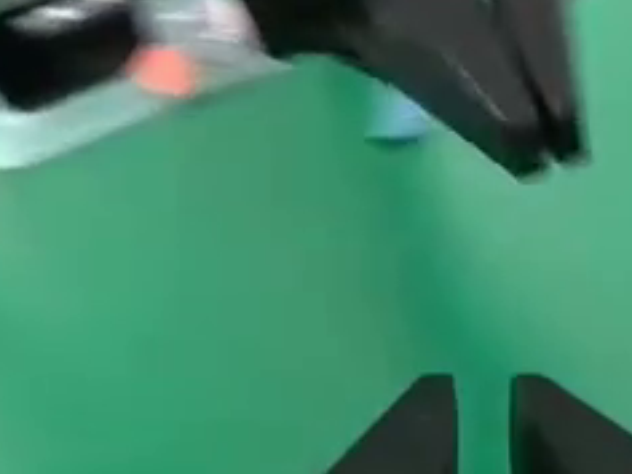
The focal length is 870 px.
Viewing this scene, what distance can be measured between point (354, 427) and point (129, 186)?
0.632 ft

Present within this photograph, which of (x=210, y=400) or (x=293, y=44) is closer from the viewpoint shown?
(x=293, y=44)

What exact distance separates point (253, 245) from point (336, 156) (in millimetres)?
58

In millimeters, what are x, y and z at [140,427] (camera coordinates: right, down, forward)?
(-62, 68, 319)

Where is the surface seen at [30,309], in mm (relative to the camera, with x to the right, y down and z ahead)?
(-121, 31, 388)

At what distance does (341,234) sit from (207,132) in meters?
0.115

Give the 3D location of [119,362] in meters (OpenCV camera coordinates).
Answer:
(-0.075, 0.049, 0.345)

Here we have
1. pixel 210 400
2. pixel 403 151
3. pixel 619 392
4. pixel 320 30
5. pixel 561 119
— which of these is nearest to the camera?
pixel 561 119

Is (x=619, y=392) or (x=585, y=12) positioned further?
(x=585, y=12)

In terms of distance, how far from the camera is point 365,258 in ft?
1.121

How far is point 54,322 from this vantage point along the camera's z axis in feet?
1.231

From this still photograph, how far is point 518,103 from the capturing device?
0.368ft

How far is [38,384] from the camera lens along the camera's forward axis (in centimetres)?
35.2

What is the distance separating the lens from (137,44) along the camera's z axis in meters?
0.200

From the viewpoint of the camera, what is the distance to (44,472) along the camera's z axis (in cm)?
32.0

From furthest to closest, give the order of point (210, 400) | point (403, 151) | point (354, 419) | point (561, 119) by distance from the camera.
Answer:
point (403, 151) → point (210, 400) → point (354, 419) → point (561, 119)

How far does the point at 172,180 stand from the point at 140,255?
4.8 cm

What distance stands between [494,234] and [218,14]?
0.653ft

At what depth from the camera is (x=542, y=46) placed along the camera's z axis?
11.7cm

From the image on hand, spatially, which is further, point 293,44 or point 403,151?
point 403,151

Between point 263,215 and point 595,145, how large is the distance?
5.58 inches

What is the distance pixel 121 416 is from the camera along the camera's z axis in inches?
12.82

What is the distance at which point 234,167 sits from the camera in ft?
1.348
